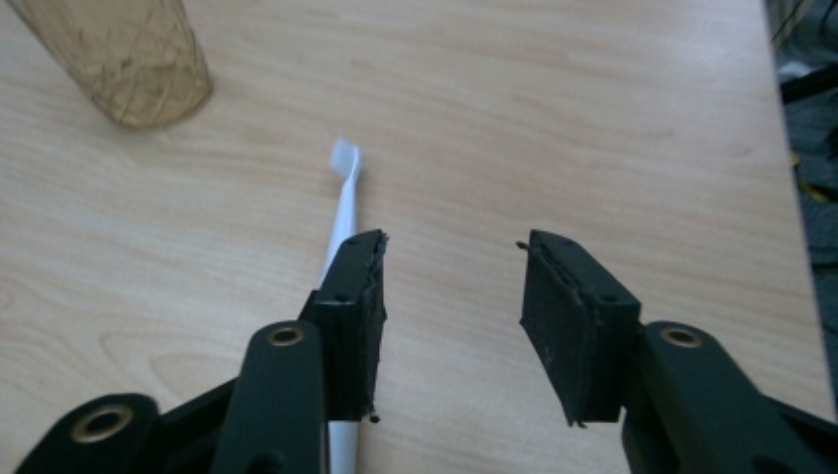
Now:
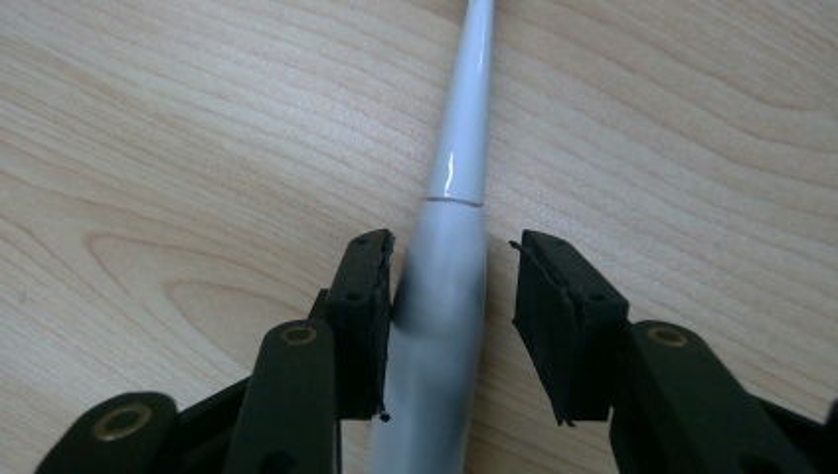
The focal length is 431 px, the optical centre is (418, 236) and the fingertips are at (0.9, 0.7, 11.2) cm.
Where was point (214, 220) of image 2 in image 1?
[195, 316]
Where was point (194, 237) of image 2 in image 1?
[179, 328]
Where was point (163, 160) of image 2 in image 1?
[164, 285]
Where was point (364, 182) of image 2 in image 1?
[294, 284]
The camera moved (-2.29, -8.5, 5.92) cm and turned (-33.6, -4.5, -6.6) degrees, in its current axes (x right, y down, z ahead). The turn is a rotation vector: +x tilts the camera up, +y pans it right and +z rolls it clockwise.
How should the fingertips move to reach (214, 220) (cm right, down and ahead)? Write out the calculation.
Same point in image 1: (195, 316)
Lens distortion: small
With the camera's turn undone = (195, 316) rotated by (33.6, 4.5, 6.6) degrees = (228, 28)
Disparity in y = 28 - 220 = -192 px
Pixels from centre = 28 - 236 = -208 px
Depth = (focal length * move down - pixels from centre * move ahead) / disparity = (431 * (-8.5) - (-208) * 5.92) / (-192) = (-3663.5 - (-1231.36)) / (-192) = -2432.14 / (-192) = 12.7 cm
Right of the camera = (x - centre x) * depth / focal length = (214 - 418) * 12.7 / 431 = -6.0 cm
Down from the camera = (y - centre y) * depth / focal length = (220 - 236) * 12.7 / 431 = -0.5 cm
From the fingertips = (right, down, depth) - fingertips = (-6.0, -0.5, 12.7) - (0.9, 0.7, 11.2) = (-6.9, -1.2, 1.5) cm
Between the fingers? no
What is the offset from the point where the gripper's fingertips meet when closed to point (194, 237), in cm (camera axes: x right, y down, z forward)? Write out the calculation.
Same point in image 1: (179, 328)
Lens distortion: small
With the camera's turn undone = (179, 328) rotated by (33.6, 4.5, 6.6) degrees = (214, 39)
Disparity in y = 39 - 237 = -198 px
Pixels from centre = 39 - 236 = -197 px
Depth = (focal length * move down - pixels from centre * move ahead) / disparity = (431 * (-8.5) - (-197) * 5.92) / (-198) = (-3663.5 - (-1166.24)) / (-198) = -2497.26 / (-198) = 12.6 cm
Right of the camera = (x - centre x) * depth / focal length = (194 - 418) * 12.6 / 431 = -6.5 cm
Down from the camera = (y - centre y) * depth / focal length = (237 - 236) * 12.6 / 431 = 0.0 cm
From the fingertips = (right, down, depth) - fingertips = (-6.5, 0.0, 12.6) - (0.9, 0.7, 11.2) = (-7.4, -0.7, 1.4) cm
Between the fingers? no
